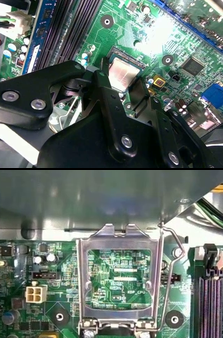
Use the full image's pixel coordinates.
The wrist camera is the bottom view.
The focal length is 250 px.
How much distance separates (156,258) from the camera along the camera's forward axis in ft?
0.459

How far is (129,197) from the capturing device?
96 mm

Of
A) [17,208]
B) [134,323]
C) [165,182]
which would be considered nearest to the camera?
[165,182]

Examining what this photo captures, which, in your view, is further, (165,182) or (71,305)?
(71,305)

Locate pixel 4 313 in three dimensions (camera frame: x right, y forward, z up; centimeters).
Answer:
(-6.8, 14.9, -3.7)

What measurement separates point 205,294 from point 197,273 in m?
0.014

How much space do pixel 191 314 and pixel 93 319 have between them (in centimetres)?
6.5

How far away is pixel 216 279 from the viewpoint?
0.158m

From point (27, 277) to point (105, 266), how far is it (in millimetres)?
51

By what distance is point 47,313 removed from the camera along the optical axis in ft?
0.514

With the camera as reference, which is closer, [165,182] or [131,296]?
[165,182]

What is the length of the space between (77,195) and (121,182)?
0.021 metres

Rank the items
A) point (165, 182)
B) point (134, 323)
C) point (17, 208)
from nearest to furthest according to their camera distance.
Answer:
point (165, 182), point (17, 208), point (134, 323)

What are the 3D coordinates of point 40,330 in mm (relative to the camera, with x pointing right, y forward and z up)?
(-46, 156, -50)

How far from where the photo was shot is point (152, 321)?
153 millimetres

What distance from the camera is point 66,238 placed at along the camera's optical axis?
0.167m

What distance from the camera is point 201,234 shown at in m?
0.174

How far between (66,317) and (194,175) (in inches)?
4.65

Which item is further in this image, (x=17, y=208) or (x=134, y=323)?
(x=134, y=323)

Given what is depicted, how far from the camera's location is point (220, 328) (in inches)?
6.11

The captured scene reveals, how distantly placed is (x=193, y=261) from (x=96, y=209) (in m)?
0.082

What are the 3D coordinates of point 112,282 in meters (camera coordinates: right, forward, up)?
(0.000, 0.160, -0.019)

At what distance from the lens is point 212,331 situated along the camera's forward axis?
0.155 metres
